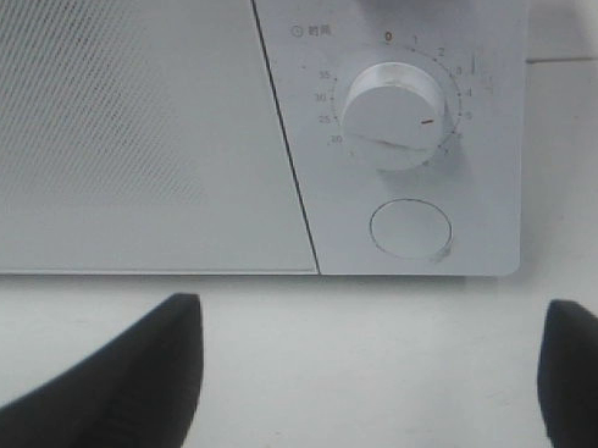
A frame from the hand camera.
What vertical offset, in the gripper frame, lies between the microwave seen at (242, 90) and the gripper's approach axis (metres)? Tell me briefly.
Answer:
0.028 metres up in the tool frame.
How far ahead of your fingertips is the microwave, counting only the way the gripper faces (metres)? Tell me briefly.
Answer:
Around 0.132 metres to go.
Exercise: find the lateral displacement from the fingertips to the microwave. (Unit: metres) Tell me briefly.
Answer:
Around 0.052 metres left.
